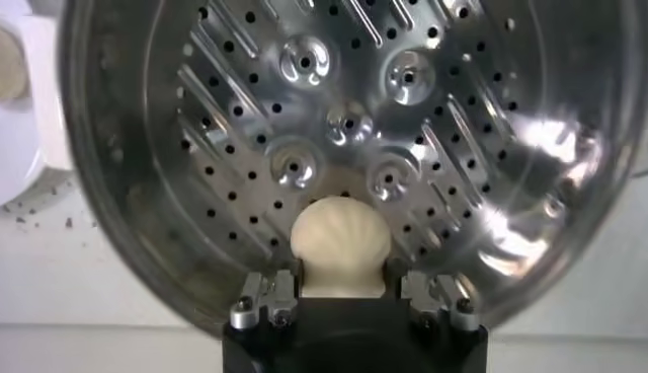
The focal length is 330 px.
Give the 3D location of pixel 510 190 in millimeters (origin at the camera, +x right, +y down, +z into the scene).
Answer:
(140, 2, 252)

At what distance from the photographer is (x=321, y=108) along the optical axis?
0.236 meters

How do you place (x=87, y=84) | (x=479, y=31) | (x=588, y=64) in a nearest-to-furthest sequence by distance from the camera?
(x=87, y=84) < (x=588, y=64) < (x=479, y=31)

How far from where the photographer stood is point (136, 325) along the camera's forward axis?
1.503 ft

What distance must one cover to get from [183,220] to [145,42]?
12.1 centimetres

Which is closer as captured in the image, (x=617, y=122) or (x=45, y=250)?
(x=617, y=122)

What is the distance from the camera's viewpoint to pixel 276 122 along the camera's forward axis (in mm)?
237

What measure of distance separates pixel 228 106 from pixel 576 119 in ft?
0.761

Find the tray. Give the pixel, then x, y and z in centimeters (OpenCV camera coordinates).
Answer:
(334, 122), at (0.5, -4.7, 23.9)

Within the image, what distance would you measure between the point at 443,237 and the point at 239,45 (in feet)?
0.693

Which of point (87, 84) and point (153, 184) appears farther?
point (153, 184)

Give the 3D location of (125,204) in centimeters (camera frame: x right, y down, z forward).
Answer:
(-11.9, 1.0, 19.4)

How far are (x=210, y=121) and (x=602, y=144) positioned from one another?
0.825 ft

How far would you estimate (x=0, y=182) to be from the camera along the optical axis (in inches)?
14.72

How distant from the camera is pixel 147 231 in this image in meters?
0.204

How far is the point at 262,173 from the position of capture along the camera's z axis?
249 millimetres

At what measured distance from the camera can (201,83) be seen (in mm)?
227

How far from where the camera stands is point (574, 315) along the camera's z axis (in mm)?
496
